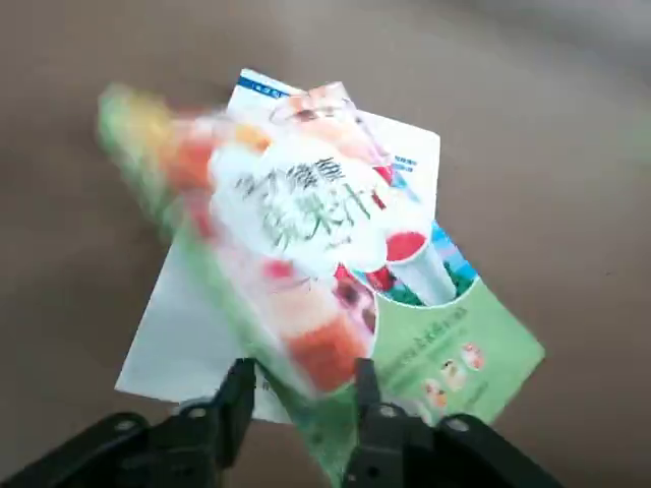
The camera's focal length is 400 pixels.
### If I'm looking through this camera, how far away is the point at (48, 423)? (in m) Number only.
0.22

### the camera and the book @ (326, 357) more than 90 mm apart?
Yes.

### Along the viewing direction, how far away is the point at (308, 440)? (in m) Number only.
0.20

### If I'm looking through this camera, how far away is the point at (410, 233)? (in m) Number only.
0.24

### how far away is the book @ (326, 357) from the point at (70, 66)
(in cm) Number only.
32

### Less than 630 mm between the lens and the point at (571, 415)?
Yes.

